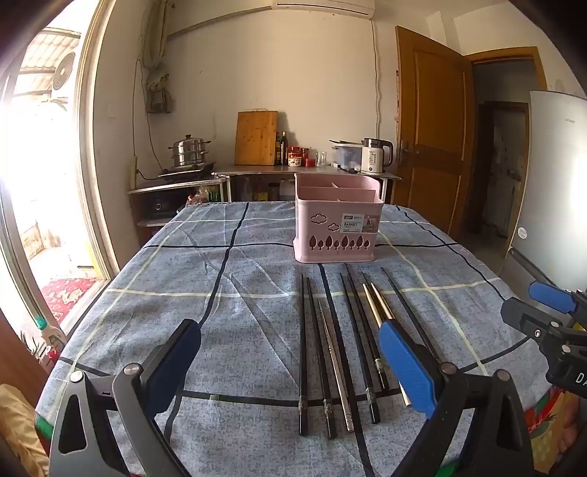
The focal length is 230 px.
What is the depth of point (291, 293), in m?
0.31
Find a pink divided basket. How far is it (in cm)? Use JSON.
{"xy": [337, 209], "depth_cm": 35.0}
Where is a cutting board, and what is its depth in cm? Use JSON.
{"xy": [255, 126], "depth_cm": 148.2}
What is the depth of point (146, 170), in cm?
137.0
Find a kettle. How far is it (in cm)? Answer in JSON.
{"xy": [374, 155], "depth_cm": 123.8}
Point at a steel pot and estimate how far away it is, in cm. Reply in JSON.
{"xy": [190, 151], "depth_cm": 129.1}
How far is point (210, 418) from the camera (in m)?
0.15
